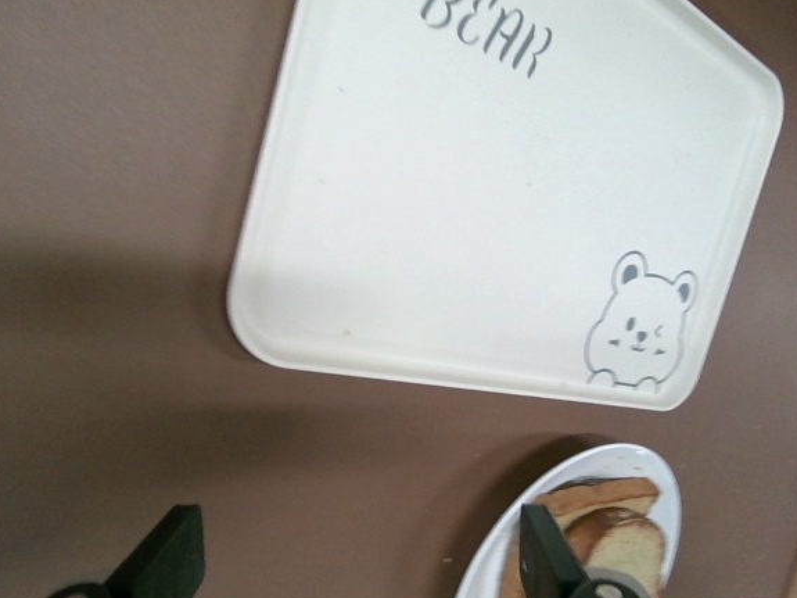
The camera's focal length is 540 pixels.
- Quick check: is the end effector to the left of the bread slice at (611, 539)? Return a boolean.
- True
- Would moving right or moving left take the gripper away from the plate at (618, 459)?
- Left.
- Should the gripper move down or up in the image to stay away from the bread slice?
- Up.
